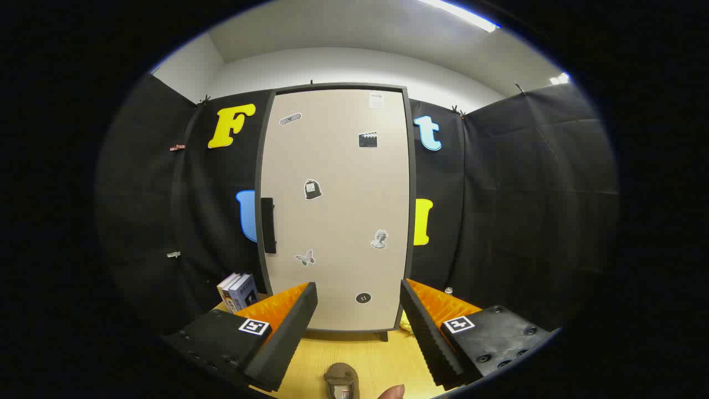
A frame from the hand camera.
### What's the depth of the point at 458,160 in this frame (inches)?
Close to 38.9 in.

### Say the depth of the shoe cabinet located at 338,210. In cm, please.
Maybe 35.8 cm.

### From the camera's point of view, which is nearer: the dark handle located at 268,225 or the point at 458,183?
Should be the dark handle located at 268,225.

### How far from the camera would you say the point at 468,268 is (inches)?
The depth is 34.5 in.

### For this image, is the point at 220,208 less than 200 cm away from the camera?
Yep

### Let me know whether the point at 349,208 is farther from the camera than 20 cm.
Yep

